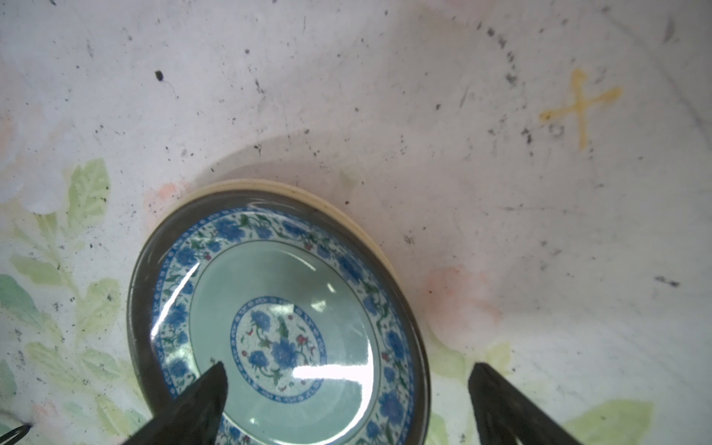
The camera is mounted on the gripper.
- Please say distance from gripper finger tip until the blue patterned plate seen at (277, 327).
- Approx. 4.5 centimeters
